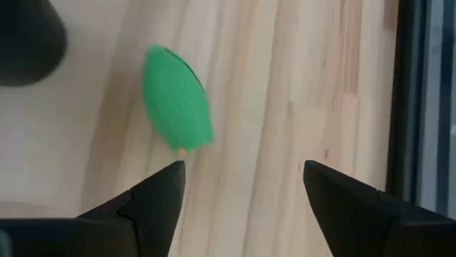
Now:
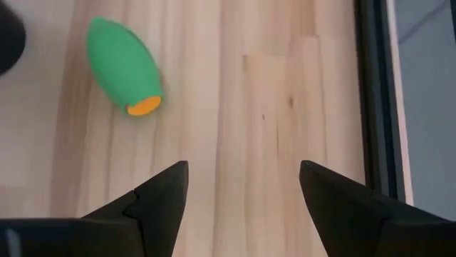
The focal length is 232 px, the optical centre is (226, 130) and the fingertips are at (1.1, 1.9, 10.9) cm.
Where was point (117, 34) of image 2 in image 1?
[176, 67]
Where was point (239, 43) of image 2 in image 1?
[285, 89]
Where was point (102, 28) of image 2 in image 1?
[161, 59]
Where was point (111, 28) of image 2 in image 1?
[170, 60]
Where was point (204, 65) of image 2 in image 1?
[250, 105]
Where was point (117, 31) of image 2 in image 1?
[176, 64]
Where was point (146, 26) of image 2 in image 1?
[197, 54]
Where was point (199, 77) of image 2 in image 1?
[244, 116]
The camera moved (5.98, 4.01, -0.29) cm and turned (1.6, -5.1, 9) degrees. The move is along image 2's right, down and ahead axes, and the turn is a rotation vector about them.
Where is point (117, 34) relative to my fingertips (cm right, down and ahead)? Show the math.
In image 1: (176, 67)
Lens distortion: small
Corrected for the turn = (176, 67) rotated by (-1.6, 5.1, -9) degrees = (189, 82)
Shift in x = 189 - 117 = 72 px
Pixels from centre = 189 - 226 = -37 px
Depth = (focal length · move right - pixels from centre · move ahead) / shift = (232 · 5.98 - (-37) · (-0.29)) / 72 = (1387.36 - 10.73) / 72 = 1376.63 / 72 = 19.1 cm
Right of the camera = (x - centre x) · depth / focal length = (117 - 226) · 19.1 / 232 = -9.0 cm
Down from the camera = (y - centre y) · depth / focal length = (34 - 130) · 19.1 / 232 = -7.9 cm
Offset = (right, down, depth) - fingertips = (-9.0, -7.9, 19.1) - (1.1, 1.9, 10.9) = (-10.1, -9.8, 8.2) cm
If I closed now, would that point be between the fingertips? no
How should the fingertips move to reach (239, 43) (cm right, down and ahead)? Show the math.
In image 1: (285, 89)
Lens distortion: small
Corrected for the turn = (285, 89) rotated by (-1.6, 5.1, -9) degrees = (300, 84)
Shift in x = 300 - 239 = 61 px
Pixels from centre = 300 - 226 = 74 px
Depth = (focal length · move right - pixels from centre · move ahead) / shift = (232 · 5.98 - 74 · (-0.29)) / 61 = (1387.36 - (-21.46)) / 61 = 1408.82 / 61 = 23.1 cm
Right of the camera = (x - centre x) · depth / focal length = (239 - 226) · 23.1 / 232 = 1.3 cm
Down from the camera = (y - centre y) · depth / focal length = (43 - 130) · 23.1 / 232 = -8.7 cm
Offset = (right, down, depth) - fingertips = (1.3, -8.7, 23.1) - (1.1, 1.9, 10.9) = (0.2, -10.6, 12.2) cm
If I closed now, would that point be between the fingertips? no
